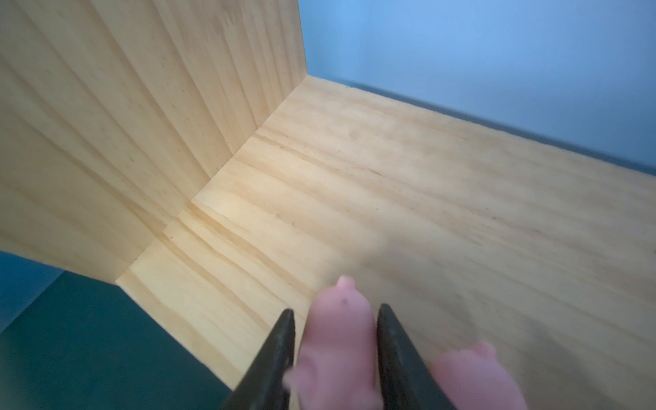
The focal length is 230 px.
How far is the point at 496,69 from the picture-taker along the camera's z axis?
233 millimetres

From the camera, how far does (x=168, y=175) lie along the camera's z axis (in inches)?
5.05

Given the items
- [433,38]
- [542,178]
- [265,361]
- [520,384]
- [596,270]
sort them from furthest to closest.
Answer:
1. [433,38]
2. [542,178]
3. [596,270]
4. [520,384]
5. [265,361]

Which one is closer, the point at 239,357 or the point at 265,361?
the point at 265,361

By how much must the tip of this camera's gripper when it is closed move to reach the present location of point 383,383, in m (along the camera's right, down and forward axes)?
(0.020, 0.014, -0.014)

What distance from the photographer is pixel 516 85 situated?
0.23m

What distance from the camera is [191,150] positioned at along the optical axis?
0.445 feet

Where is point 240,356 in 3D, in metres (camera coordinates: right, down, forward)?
(-0.040, 0.070, 0.103)

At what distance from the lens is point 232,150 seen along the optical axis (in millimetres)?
164

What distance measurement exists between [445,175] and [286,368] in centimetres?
13.1

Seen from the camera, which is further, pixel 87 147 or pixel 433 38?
pixel 433 38

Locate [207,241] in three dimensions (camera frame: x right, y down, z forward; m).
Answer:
(-0.071, 0.028, 0.133)

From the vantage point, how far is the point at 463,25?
0.719 feet

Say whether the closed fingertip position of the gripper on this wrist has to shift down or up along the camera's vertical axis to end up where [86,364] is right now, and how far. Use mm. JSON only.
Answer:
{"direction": "down", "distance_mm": 200}

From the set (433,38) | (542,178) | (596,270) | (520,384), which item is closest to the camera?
(520,384)

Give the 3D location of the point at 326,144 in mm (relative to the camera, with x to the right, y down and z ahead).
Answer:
(-3, -30, 167)

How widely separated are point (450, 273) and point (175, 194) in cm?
15.8

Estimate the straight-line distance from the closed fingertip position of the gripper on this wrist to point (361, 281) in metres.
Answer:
0.03

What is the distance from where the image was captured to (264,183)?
0.15 meters

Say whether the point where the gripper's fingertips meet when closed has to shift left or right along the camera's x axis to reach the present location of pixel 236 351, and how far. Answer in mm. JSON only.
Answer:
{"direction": "left", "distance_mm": 41}

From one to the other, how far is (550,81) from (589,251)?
18.0cm

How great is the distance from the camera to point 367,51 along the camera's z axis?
281 mm

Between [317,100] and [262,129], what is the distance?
0.05 metres

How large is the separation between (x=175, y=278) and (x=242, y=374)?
2.31 inches

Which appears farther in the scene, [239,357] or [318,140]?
[318,140]

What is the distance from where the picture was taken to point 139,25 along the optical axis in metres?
0.10

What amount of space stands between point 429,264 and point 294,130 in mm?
126
